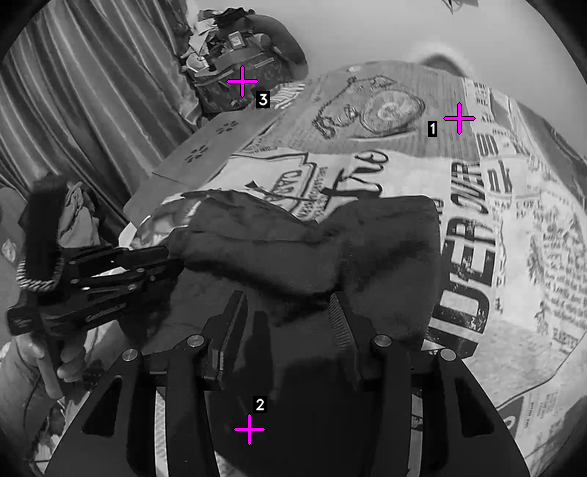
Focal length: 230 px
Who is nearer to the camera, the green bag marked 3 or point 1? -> Point 1.
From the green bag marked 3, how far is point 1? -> 1205 mm.
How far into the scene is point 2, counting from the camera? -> 94 mm.
